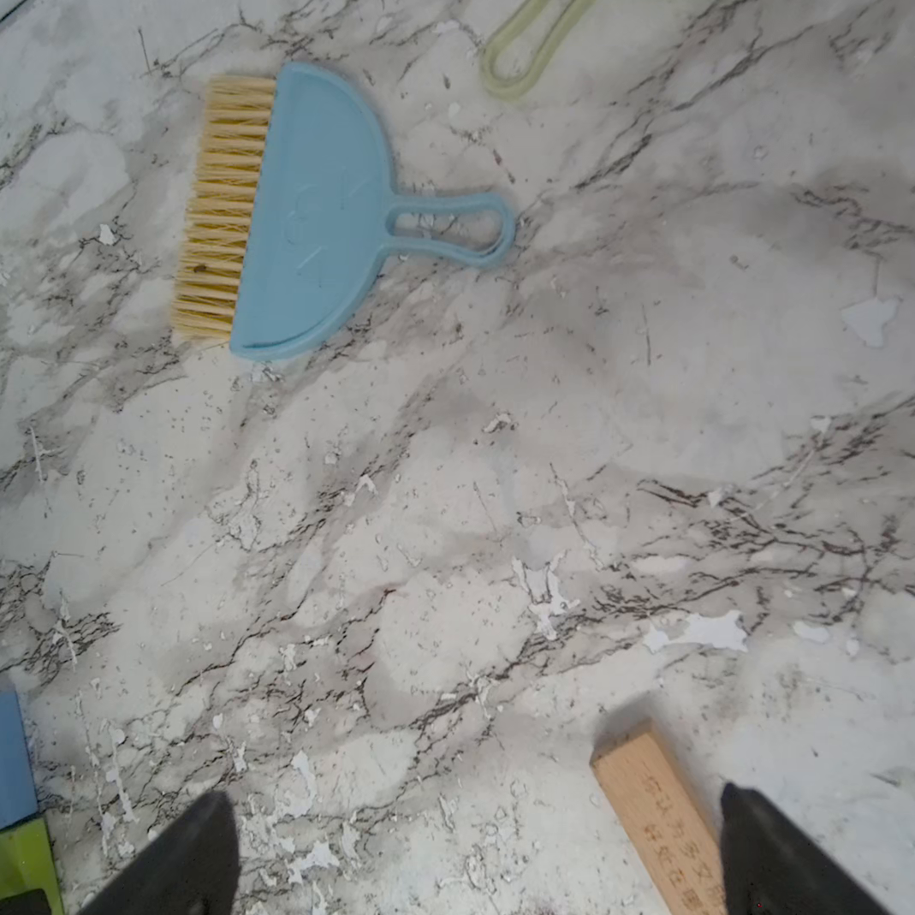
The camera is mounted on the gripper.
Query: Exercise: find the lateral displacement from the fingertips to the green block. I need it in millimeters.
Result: 219 left
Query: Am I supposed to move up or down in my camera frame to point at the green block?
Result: down
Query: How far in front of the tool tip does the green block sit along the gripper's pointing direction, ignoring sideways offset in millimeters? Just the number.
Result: 113
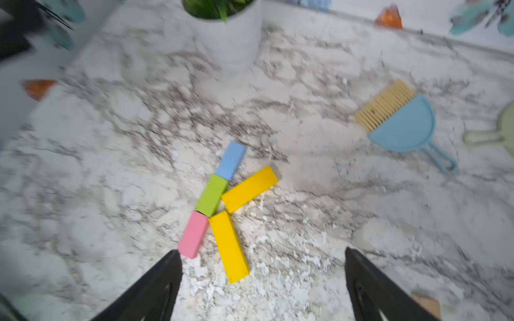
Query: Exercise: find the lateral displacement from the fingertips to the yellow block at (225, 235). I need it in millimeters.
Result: 50 left
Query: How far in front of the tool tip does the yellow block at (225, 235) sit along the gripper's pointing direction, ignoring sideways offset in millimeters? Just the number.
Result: 130
